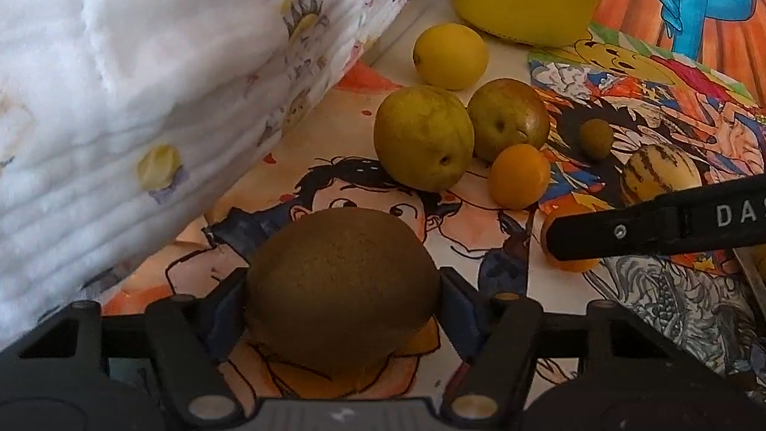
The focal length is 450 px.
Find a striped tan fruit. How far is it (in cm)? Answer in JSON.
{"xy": [656, 170], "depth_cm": 20.1}
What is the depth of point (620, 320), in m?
0.08
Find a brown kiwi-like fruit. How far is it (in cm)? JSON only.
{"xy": [341, 287], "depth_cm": 12.0}
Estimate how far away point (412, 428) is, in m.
0.06
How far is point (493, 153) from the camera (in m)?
0.24
